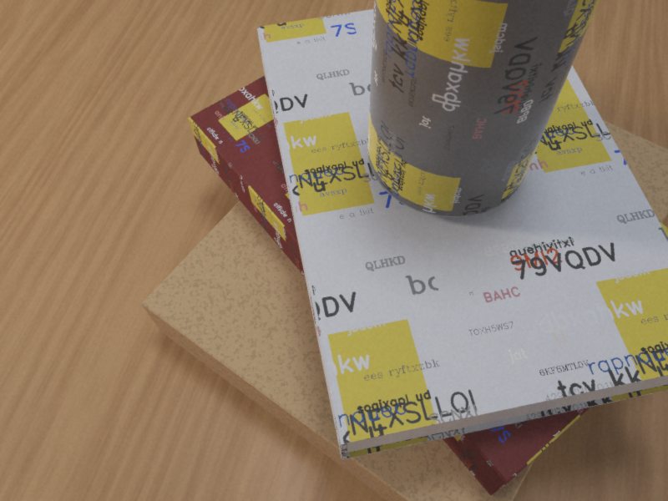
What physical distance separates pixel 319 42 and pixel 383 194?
0.093 meters

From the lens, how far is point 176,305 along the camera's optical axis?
0.286 m

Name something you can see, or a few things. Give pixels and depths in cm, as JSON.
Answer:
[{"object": "book", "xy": [466, 281], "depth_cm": 22.6}]

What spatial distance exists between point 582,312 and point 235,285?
15.5 cm

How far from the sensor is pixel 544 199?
244 mm

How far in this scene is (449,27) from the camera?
0.161m

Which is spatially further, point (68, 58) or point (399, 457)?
point (68, 58)

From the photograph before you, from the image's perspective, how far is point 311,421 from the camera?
0.847 ft

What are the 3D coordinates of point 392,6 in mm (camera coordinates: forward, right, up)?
(171, 16, 69)

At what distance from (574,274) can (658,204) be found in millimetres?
116

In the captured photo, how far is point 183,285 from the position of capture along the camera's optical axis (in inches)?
11.47

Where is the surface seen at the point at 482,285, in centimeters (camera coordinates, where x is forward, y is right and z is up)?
(22.6, 5.5, -1.3)

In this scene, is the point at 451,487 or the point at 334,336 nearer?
the point at 334,336

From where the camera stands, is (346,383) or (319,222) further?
(319,222)

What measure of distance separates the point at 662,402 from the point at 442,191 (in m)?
0.170

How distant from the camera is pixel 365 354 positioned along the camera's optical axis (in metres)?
0.213

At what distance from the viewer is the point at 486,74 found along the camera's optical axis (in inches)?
6.74

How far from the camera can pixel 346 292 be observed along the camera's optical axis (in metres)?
0.225
